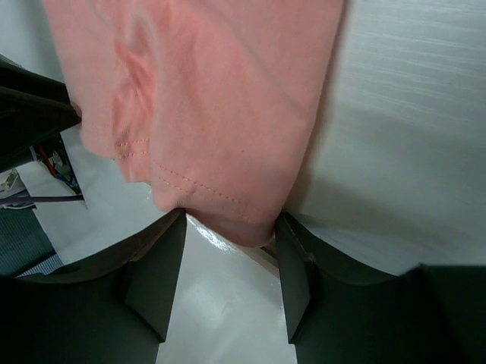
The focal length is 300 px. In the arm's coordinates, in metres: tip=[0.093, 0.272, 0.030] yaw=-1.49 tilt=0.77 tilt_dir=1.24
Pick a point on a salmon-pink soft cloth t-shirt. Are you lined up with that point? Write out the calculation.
Salmon-pink soft cloth t-shirt: pixel (196, 92)
Where the gripper would land if it went straight down: (230, 219)
Error right in the picture ~ -0.024 m
Error up in the picture ~ 0.058 m
Picture right, in the arm's axes = (cos(yaw), sin(yaw)) = (cos(-1.49), sin(-1.49)) = (0.081, -0.997)
Picture up, in the arm's axes = (-sin(yaw), cos(yaw)) = (0.997, 0.081)
Move = error right * picture right + error up * picture up = -0.024 * (0.081, -0.997) + 0.058 * (0.997, 0.081) = (0.056, 0.029) m
Goal = tip + move = (0.093, 0.272) + (0.056, 0.029) = (0.149, 0.301) m
Length of the move = sqrt(0.056**2 + 0.029**2) = 0.063 m
Lined up (within 0.02 m)? 0.063 >= 0.02, so no
